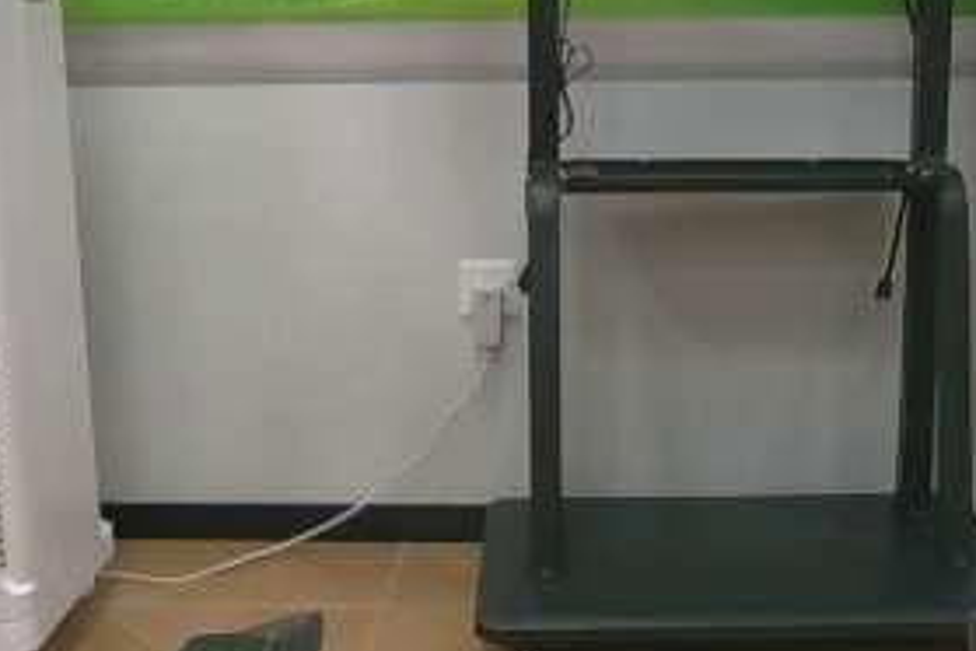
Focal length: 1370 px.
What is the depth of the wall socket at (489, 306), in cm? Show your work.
Real size ~ 13.9 cm
Edge pixels: (489, 260), (489, 355)
Apparent size = 355 - 260 = 95 px
Depth = focal length * real size / apparent size = 1370 * 13.9 / 95 = 200.5 cm
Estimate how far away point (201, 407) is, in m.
2.072
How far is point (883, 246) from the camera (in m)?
2.002
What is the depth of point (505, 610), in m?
1.663
